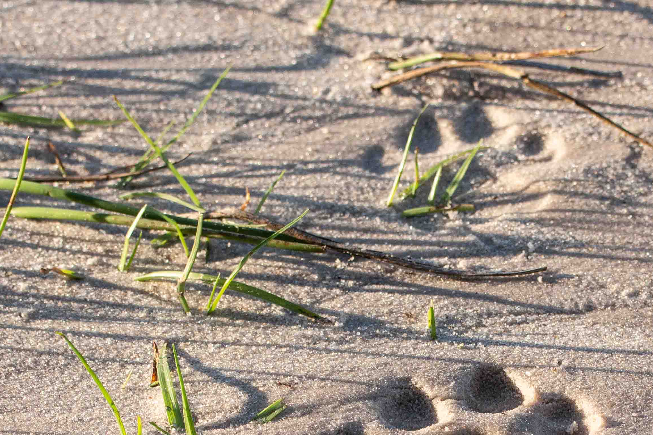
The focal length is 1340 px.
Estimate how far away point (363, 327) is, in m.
0.453
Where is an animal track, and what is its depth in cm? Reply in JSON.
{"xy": [464, 434], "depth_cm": 41.6}
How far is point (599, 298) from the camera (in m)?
0.467
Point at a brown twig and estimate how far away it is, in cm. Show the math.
Pixel: (366, 253)
Edges: (205, 216), (543, 270)
Span in the image = √((543 - 205)² + (270 - 216)²) = 342 px
Real span ≈ 12.1 cm
Distance = focal length · real span / span in the image = 1340 · 12.1 / 342 = 47.4 cm
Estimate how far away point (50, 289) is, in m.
0.461
